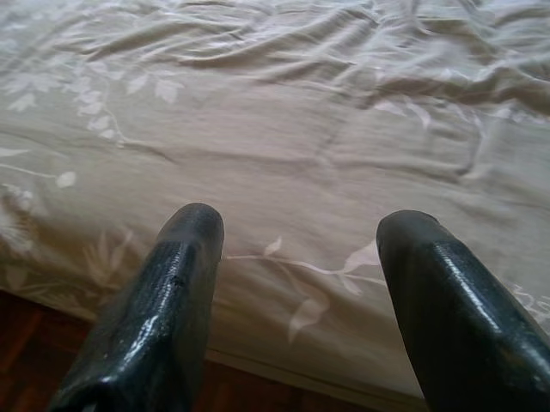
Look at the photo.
How far off is the point at (246,341) from whoever took this picture?
(A) 26.6 inches
(B) 12.3 inches
-> (B)
Can you tell how far the point at (478,24) is from the camera?
(A) 10.1 inches
(B) 17.1 inches
-> (B)
Which is the more faraway one, the point at (504,63) or the point at (541,246)?
(A) the point at (504,63)
(B) the point at (541,246)
-> (A)
Find the depth of the point at (531,200).
(A) 24.6 inches
(B) 12.1 inches
-> (B)
At what distance from the camera does the point at (161,115) appear?
(A) 15.2 inches
(B) 23.7 inches
-> (A)
